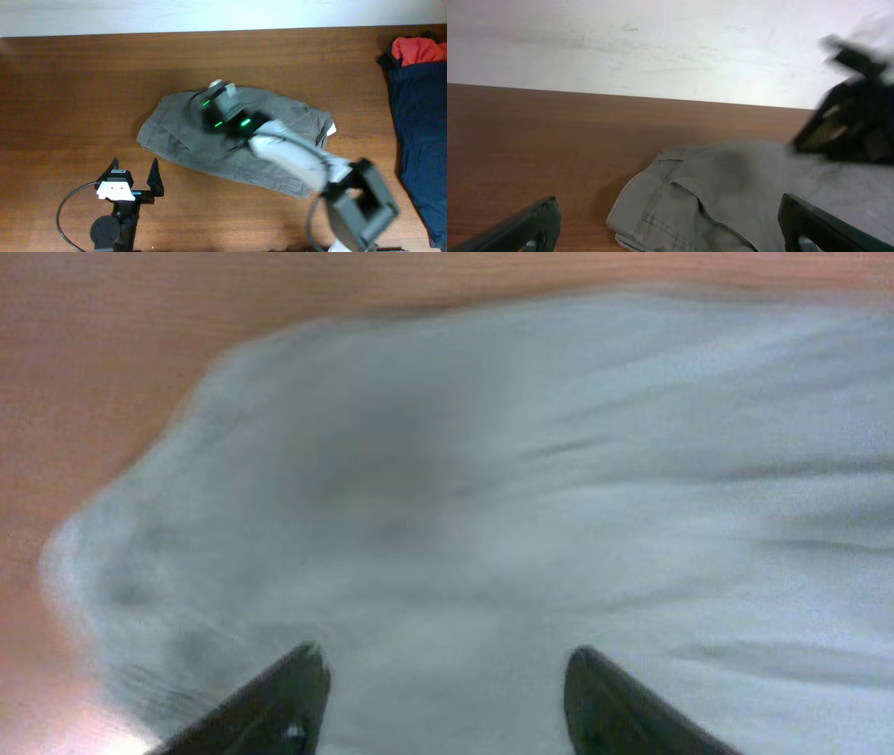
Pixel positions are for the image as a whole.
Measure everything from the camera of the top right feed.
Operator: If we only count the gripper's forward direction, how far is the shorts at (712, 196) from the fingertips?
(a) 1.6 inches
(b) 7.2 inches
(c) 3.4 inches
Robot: (b)
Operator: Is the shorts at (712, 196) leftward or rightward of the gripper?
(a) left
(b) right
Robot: (b)
